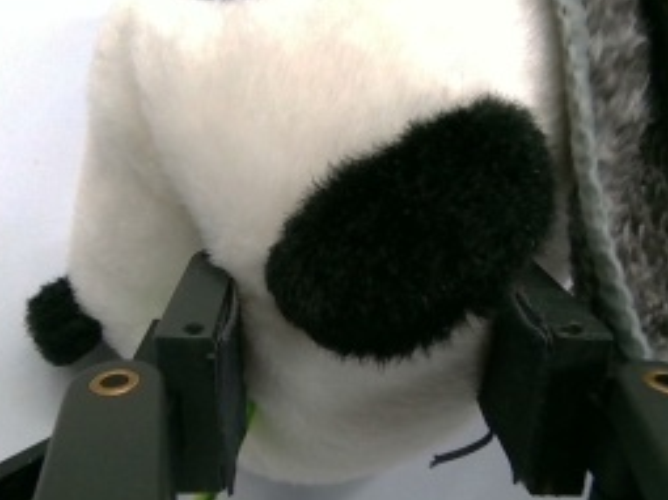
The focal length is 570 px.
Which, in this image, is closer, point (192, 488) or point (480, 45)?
point (192, 488)

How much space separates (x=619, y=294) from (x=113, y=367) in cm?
8.9

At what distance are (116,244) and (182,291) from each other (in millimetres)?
35

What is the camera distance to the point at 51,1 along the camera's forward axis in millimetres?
241

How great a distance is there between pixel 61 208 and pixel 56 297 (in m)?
0.042

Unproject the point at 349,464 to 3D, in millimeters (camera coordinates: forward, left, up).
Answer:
(104, -3, -39)

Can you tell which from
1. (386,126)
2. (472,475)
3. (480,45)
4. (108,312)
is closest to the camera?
(386,126)

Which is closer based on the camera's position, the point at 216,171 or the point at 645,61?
the point at 216,171

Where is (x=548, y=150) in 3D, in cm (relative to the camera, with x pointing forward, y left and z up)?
(8.8, -3.2, 1.5)

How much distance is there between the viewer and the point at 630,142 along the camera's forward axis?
119 millimetres

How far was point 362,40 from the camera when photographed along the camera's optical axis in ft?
0.311

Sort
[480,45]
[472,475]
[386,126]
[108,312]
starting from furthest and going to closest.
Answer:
[472,475] > [108,312] > [480,45] > [386,126]

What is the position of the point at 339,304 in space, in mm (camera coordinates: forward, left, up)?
(81, -1, -8)

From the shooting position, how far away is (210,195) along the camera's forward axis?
0.085 m

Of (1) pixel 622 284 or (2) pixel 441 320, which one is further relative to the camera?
(1) pixel 622 284

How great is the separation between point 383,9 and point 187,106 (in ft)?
0.128

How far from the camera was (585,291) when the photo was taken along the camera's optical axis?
10.0 centimetres

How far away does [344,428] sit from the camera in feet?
0.314

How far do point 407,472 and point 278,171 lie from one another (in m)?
0.125

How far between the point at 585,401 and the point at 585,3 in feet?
0.245

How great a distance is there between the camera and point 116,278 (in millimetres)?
118

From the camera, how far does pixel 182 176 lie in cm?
8.7

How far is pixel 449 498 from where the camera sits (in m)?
0.173
